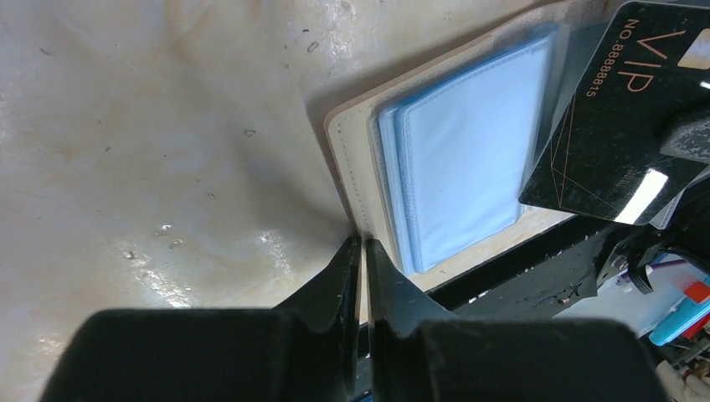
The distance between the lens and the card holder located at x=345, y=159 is 0.118 metres.
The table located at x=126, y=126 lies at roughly 0.085 metres from the camera.
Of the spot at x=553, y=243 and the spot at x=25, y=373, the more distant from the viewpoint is the spot at x=553, y=243.
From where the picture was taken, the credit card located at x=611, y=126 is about 0.126 metres away.
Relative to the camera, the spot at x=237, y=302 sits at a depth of 0.143 metres.
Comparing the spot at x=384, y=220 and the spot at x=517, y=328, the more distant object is the spot at x=384, y=220.
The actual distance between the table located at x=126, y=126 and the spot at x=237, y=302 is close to 0.082 metres.
